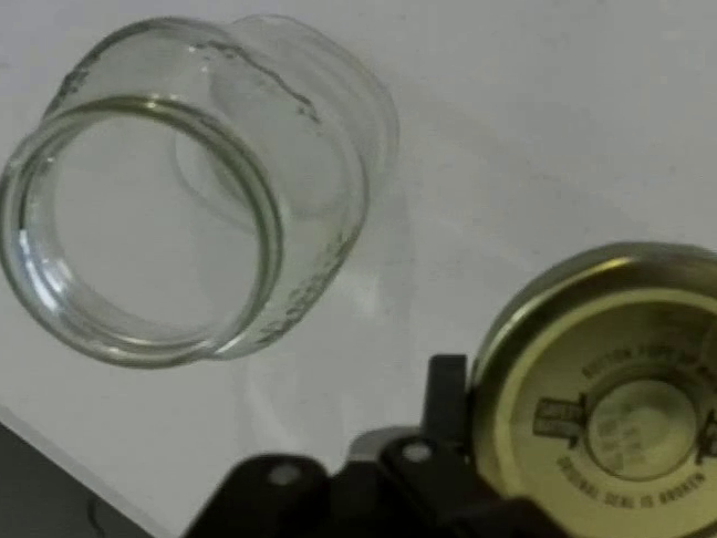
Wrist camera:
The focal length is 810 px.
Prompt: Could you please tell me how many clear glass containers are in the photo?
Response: There is one clear glass container in the photo.

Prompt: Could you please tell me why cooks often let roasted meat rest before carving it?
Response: Resting helps the meat hold on to more of its juices when it is cut.

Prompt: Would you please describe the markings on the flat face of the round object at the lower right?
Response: It has dark printed lettering curving around a small raised circle in the centre, along with small dark banner-like shapes at the sides.

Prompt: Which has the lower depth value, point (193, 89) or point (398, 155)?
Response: Point (193, 89)

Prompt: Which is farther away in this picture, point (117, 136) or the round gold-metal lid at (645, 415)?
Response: Point (117, 136)

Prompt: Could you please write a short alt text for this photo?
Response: A view from a gripper's camera shows items on a pale surface, with dark gripper parts at the bottom edge.

